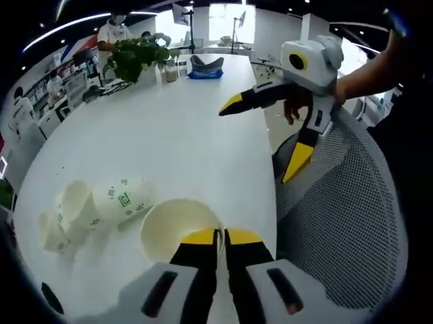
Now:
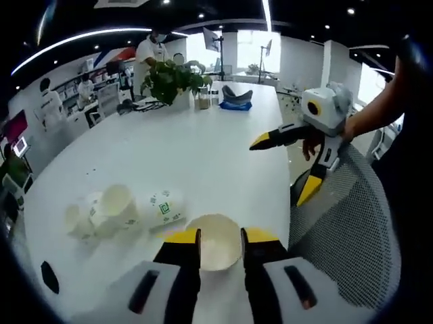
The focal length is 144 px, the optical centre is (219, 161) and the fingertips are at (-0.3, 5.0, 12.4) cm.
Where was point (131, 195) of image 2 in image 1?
[88, 190]
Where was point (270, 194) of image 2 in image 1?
[249, 168]
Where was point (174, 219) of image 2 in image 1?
[139, 211]
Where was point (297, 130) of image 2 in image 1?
[276, 89]
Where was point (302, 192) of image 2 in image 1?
[290, 163]
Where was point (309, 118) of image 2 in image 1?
[292, 74]
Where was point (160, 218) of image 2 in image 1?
[122, 212]
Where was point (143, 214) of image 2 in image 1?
[103, 211]
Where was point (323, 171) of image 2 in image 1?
[314, 137]
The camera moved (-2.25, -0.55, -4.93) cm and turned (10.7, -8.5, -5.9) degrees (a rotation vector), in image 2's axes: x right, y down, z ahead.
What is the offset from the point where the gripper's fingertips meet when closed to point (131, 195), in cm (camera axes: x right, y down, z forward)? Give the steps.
In image 1: (88, 190)
Lens distortion: too large to triangulate
Depth ≈ 20.3 cm
Right of the camera ≈ -14.6 cm
Down from the camera ≈ 5.6 cm
Offset = (right, down, depth) − fingertips = (-14.6, 5.6, 20.3) − (-0.3, 5.0, 12.4) = (-14.3, 0.6, 7.9) cm
If I closed now, would that point be between the fingertips? no
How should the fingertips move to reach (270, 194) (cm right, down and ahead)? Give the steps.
In image 1: (249, 168)
Lens distortion: small
Without the rotation = (249, 168) rotated by (-10.7, 8.5, 5.9) degrees = (271, 201)
Parallax in y = 201 − 194 = 7 px, too small to triangulate
Depth ≈ 30.7 cm
Right of the camera ≈ 11.6 cm
Down from the camera ≈ 7.5 cm
Offset = (right, down, depth) − fingertips = (11.6, 7.5, 30.7) − (-0.3, 5.0, 12.4) = (11.9, 2.5, 18.3) cm
If I closed now, would that point be between the fingertips? no
